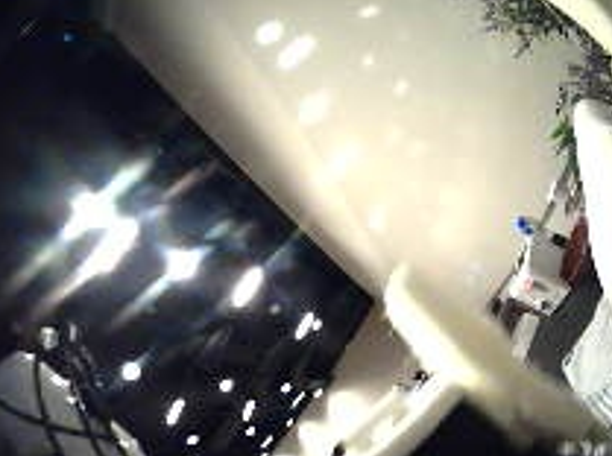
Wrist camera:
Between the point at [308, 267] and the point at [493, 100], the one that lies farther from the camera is the point at [308, 267].
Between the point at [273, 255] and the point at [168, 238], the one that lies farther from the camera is the point at [273, 255].
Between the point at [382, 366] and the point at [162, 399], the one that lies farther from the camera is the point at [382, 366].
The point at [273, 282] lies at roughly 3.9 m from the camera.
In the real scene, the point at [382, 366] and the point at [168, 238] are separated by 4.8 m, point to point.
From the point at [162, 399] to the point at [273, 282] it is 3.0 m.
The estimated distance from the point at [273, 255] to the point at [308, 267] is 0.8 m.
